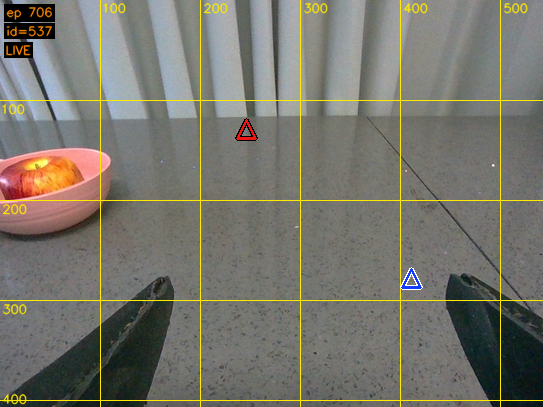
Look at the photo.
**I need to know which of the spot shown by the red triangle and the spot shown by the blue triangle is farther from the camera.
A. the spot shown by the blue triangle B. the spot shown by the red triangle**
B

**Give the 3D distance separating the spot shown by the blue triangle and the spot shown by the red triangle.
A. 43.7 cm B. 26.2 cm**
A

